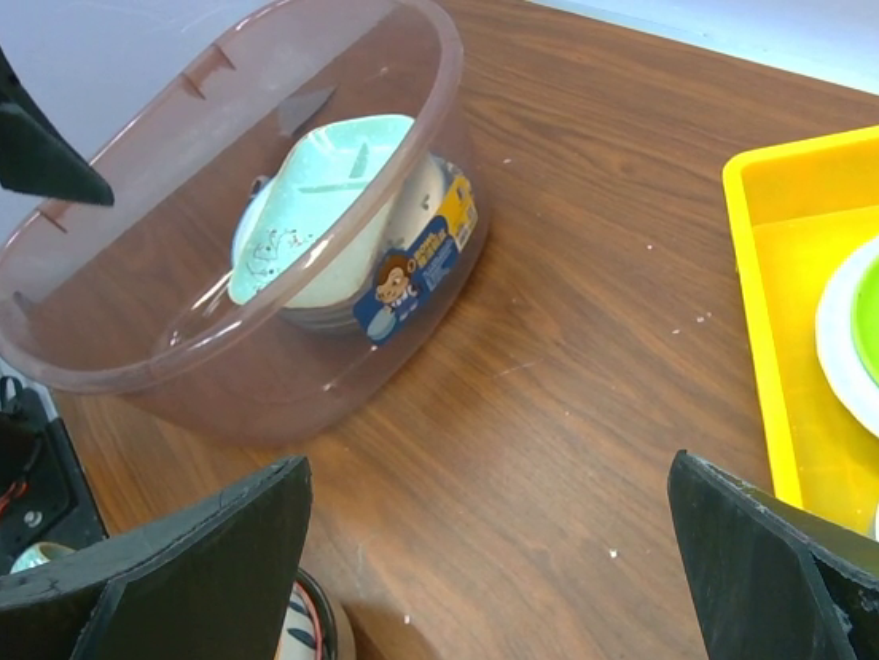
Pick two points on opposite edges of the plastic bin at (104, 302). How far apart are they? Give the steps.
Actual size ≈ 31.6 cm
Edges: (107, 393), (461, 58)
Apparent size = sqrt((461 - 107)^2 + (393 - 58)^2) = 487 px
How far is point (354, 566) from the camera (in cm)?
43.9
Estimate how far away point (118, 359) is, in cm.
54.3
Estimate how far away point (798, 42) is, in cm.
54.4
